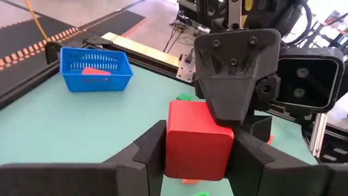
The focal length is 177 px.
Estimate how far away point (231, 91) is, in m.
0.099
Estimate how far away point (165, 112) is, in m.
0.438
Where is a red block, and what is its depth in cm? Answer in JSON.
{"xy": [197, 138], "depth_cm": 8.1}
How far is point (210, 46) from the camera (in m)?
0.131
